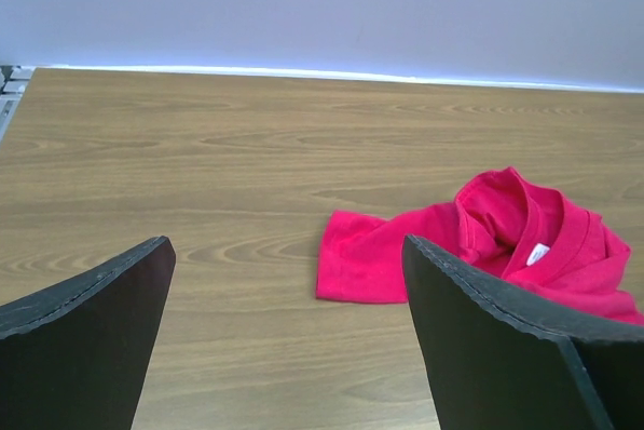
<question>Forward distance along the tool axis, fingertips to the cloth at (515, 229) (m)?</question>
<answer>approximately 0.153 m</answer>
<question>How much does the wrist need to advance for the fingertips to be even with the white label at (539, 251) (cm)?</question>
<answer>approximately 13.2 cm</answer>
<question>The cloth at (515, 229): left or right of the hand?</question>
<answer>right</answer>
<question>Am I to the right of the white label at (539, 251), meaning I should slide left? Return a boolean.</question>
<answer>false</answer>
